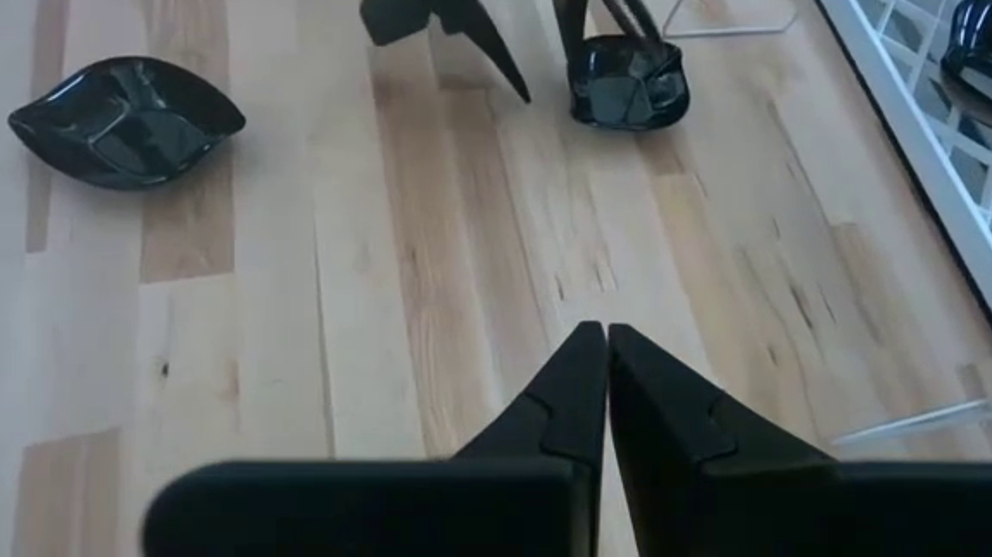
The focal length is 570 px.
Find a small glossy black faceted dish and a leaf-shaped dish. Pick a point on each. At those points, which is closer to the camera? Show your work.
Small glossy black faceted dish: at (630, 83), depth ≈ 39.3 cm
Leaf-shaped dish: at (126, 118), depth ≈ 29.9 cm
Compare the depths: 29.9 < 39.3
Closer to the camera: leaf-shaped dish
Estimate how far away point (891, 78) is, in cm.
25.8
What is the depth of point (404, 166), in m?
0.346
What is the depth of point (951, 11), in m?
0.294
